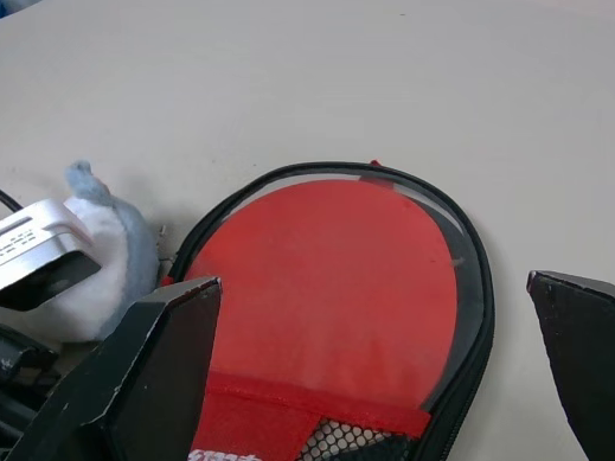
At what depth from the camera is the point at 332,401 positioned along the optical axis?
0.208m

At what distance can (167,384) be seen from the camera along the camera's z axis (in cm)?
7.2

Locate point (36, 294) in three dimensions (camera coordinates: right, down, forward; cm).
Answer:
(-11.9, 2.8, 20.5)

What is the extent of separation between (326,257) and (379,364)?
2.80 inches

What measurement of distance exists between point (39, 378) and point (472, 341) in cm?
19.3

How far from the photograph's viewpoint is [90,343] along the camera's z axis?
0.242 metres

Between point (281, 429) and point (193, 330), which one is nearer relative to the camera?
point (193, 330)

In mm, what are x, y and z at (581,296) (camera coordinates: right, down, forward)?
(49, 12, 81)

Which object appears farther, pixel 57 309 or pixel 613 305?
pixel 57 309

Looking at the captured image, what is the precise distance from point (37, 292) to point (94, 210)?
6.3 cm

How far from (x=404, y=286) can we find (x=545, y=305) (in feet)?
0.511

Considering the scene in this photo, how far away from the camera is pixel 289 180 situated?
32.2 cm

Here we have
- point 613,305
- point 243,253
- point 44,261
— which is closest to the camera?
point 613,305

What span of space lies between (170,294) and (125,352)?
0.019 m

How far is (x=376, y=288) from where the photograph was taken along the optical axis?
0.251 metres

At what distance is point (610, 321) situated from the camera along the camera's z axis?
7.2 cm

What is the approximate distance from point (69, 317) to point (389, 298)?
0.529ft

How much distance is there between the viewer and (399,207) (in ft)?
0.923

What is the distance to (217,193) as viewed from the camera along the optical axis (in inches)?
13.13

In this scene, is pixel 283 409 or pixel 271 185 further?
pixel 271 185

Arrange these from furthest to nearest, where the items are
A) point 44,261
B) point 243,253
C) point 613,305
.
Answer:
point 243,253 → point 44,261 → point 613,305

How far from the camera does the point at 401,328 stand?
0.233 meters

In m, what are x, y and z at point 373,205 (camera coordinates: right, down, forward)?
(0.041, -0.015, 0.286)
